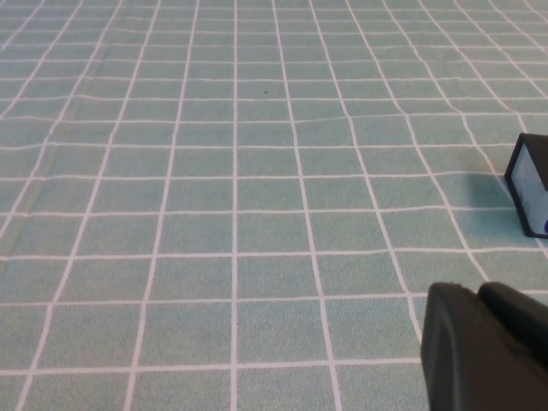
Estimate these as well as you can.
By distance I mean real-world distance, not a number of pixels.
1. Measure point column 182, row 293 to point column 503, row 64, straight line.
41.9 cm.
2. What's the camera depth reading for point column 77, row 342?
26.4 cm.
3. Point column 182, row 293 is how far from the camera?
28.9 cm.
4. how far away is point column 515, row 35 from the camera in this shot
58.7 cm.
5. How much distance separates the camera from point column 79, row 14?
62.2 cm.
